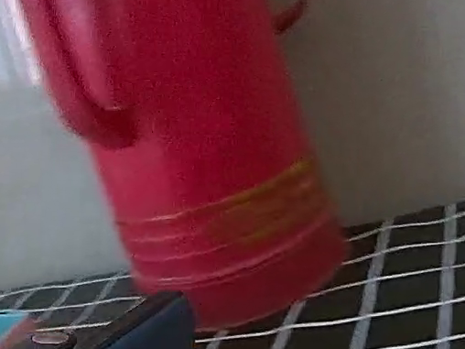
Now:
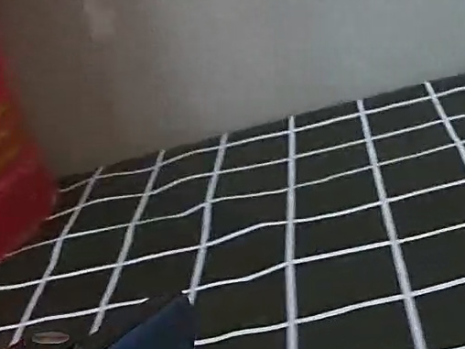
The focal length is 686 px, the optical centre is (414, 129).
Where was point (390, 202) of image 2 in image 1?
out of view
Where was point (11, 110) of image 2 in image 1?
[308, 160]
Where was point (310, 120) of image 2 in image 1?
out of view
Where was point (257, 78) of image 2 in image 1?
out of view
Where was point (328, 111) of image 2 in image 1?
out of view
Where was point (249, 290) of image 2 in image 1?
out of view
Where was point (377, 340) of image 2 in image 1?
out of view
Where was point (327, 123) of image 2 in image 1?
out of view
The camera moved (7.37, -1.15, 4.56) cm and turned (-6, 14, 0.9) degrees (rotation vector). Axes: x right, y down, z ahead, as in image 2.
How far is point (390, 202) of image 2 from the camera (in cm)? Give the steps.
Same point in image 1: out of view, so can't triangulate
Estimated depth ≈ 32.7 cm
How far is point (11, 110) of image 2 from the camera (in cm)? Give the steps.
Same point in image 1: (308, 160)
Lens distortion: too large to triangulate
Estimated depth ≈ 37.3 cm
